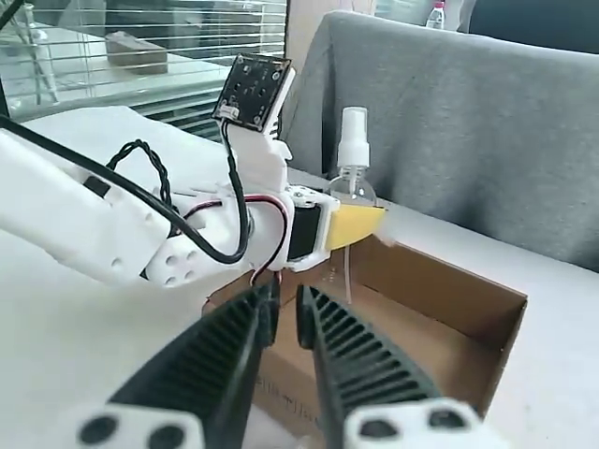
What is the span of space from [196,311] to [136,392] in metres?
0.238

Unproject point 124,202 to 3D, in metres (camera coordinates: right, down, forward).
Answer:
(-0.074, -0.009, 0.169)

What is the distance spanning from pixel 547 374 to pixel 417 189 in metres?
0.257

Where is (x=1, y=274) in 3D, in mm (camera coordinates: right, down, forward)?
(-238, 39, 326)

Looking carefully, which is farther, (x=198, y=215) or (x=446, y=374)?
(x=446, y=374)

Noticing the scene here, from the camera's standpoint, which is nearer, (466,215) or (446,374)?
(446,374)

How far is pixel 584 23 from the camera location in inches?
23.83

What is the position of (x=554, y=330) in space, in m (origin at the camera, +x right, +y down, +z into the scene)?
(0.197, 0.085, 0.340)

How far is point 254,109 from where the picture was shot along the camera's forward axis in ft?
0.682

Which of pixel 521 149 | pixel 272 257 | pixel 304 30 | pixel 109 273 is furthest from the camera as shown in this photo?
pixel 304 30

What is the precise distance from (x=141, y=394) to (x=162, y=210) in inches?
4.01

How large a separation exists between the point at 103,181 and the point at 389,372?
0.137 meters

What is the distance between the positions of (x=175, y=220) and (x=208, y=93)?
1066mm

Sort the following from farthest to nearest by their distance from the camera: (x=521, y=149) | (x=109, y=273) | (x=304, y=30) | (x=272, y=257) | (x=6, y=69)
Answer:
(x=304, y=30) → (x=6, y=69) → (x=521, y=149) → (x=272, y=257) → (x=109, y=273)

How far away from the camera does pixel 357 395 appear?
0.279ft

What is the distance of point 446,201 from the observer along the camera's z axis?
0.490 metres

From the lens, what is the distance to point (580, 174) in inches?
15.57

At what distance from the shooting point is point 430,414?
0.255ft

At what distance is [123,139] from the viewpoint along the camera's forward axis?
2.041ft

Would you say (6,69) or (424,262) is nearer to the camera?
(424,262)

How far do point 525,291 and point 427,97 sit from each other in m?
0.222

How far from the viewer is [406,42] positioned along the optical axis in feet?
1.486

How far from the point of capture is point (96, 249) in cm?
16.5
